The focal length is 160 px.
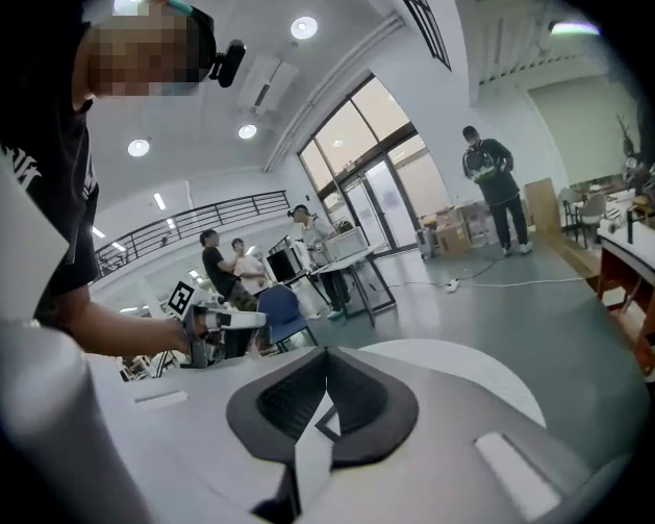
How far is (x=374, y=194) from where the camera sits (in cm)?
395.4

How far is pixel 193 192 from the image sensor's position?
3916 mm

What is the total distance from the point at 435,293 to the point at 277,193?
5.86m

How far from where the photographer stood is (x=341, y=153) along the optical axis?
4.09m

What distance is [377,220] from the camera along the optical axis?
13.669ft

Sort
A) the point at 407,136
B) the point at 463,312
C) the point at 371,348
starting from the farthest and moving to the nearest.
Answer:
the point at 407,136
the point at 463,312
the point at 371,348

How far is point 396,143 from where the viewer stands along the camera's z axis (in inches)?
118.59

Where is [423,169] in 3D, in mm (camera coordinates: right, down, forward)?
(2127, -2077, 2916)

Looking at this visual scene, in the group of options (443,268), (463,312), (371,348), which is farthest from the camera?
(443,268)

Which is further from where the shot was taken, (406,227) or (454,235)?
(406,227)

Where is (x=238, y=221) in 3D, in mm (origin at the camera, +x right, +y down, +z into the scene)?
(-2731, -1275, 4418)

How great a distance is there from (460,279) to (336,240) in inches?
62.39

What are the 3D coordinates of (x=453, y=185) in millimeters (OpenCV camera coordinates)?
(2511, -1538, 2489)

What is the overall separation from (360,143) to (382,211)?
1.95 metres

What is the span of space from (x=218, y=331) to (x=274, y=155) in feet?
20.39

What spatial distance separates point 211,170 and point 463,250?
278.30 inches

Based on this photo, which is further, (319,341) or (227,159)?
(227,159)

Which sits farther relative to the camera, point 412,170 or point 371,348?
point 412,170

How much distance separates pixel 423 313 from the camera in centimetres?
139.8

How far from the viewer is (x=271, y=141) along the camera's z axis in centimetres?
468.1

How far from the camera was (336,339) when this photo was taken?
165.5 cm

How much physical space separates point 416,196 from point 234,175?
5798 millimetres

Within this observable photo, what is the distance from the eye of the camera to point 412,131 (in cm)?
263.1
